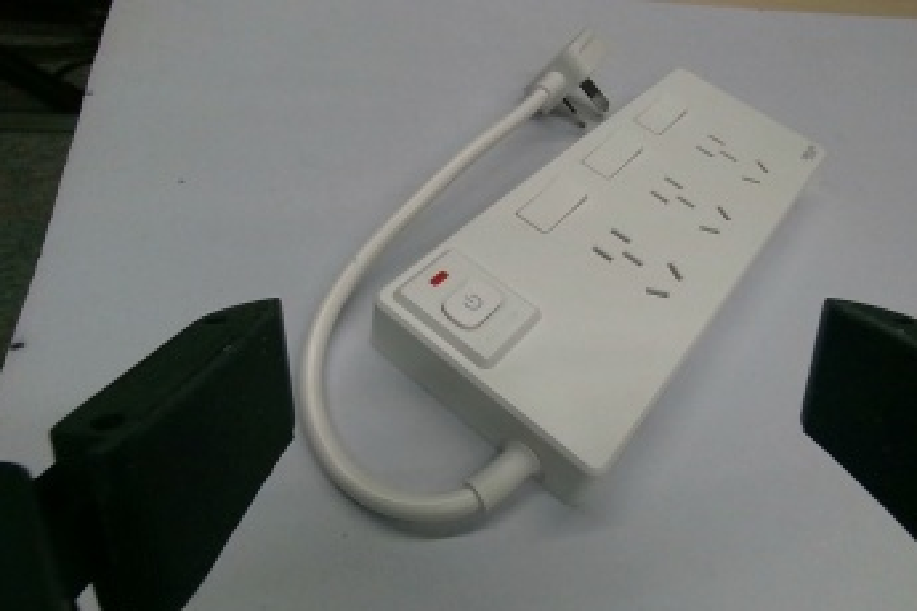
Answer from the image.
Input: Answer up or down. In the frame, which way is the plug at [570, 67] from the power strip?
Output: Up
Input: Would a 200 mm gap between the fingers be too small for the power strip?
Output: No
